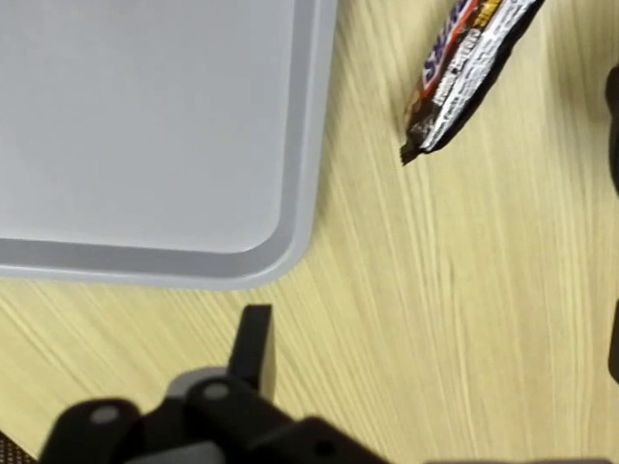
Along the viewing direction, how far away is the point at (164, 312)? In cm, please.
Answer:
I'd say 44.9 centimetres.
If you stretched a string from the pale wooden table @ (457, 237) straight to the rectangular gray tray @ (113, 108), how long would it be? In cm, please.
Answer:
Around 22.0 centimetres.
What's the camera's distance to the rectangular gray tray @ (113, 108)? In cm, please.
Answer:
Roughly 34.1 centimetres from the viewpoint.
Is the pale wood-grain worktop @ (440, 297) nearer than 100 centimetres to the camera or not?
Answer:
Yes.
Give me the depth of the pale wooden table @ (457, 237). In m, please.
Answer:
0.402 metres.
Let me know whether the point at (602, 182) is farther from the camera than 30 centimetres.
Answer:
Yes.
